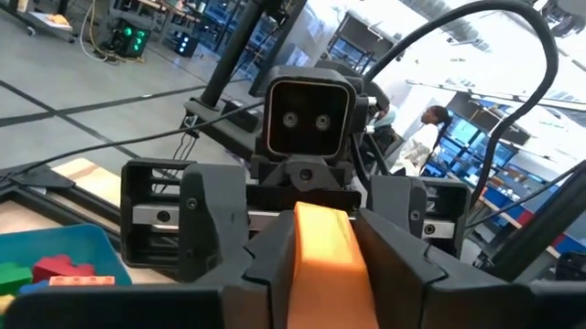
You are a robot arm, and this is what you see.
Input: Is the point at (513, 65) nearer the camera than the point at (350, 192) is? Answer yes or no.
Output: no
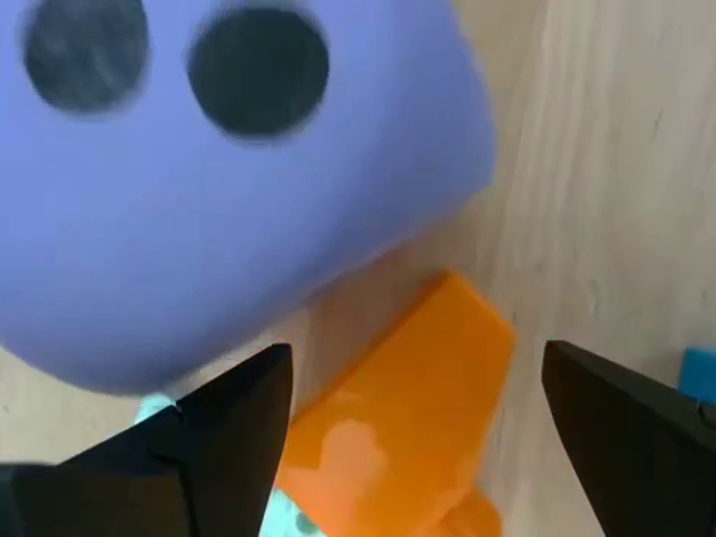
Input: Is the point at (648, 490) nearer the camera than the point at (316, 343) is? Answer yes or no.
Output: yes
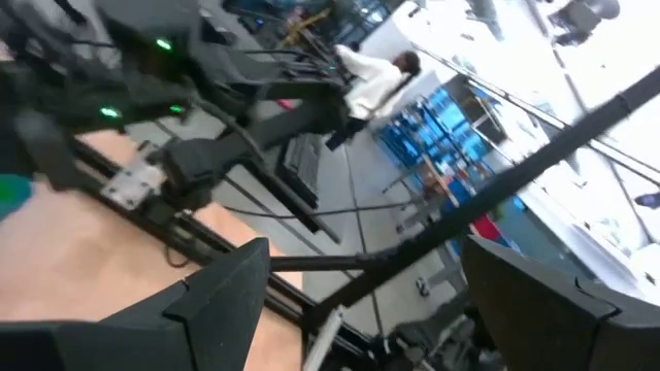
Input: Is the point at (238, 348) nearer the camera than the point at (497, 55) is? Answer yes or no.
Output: yes
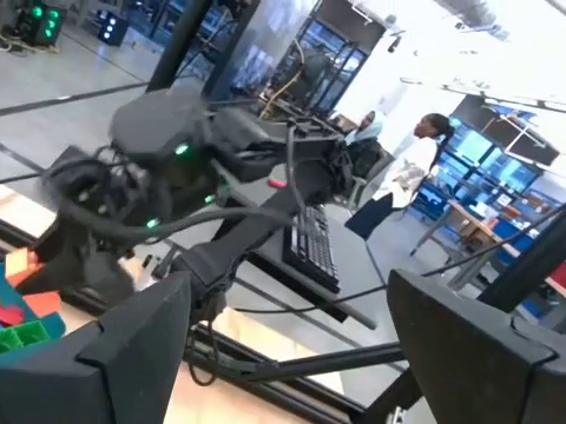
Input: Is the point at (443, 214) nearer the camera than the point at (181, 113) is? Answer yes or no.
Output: no
